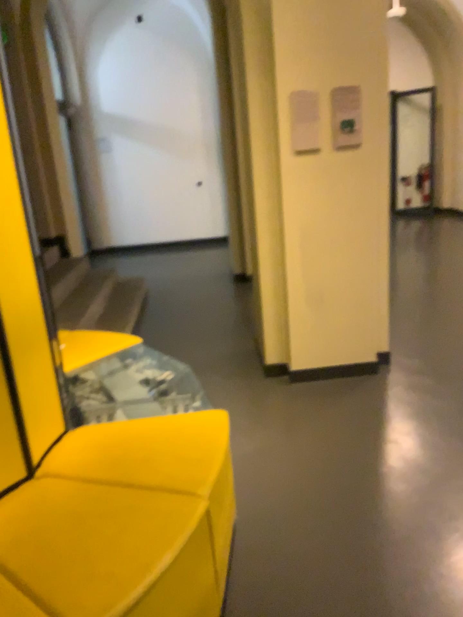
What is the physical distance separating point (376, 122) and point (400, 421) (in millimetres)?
1619

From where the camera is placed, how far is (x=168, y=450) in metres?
1.69

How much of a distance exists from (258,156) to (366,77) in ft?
2.41

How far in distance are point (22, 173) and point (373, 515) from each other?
1.79 m

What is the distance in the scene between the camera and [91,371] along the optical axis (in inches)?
93.3

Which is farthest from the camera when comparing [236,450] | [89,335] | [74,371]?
[89,335]

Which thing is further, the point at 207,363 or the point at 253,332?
the point at 253,332

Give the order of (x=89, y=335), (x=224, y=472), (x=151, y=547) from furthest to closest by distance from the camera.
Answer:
(x=89, y=335)
(x=224, y=472)
(x=151, y=547)

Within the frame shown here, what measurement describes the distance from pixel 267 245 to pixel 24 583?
2.36 meters

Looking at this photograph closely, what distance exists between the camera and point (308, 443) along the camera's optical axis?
256 cm

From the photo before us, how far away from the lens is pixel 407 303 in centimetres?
445

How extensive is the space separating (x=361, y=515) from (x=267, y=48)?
2392 millimetres

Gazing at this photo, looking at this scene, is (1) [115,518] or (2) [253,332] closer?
(1) [115,518]

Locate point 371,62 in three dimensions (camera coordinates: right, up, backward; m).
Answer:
(0.75, 1.28, -2.78)

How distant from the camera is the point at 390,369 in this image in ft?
10.9

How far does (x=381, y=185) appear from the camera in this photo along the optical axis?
9.77 ft

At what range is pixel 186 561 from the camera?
53.5 inches

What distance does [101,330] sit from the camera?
400 cm

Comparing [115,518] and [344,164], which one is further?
[344,164]

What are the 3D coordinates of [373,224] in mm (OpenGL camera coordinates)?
(832, 450, -3023)

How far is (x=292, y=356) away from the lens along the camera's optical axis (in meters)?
3.31

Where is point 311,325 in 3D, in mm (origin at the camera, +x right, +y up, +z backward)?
(496, -146, -3203)

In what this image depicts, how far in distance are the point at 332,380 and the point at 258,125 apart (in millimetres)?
1602
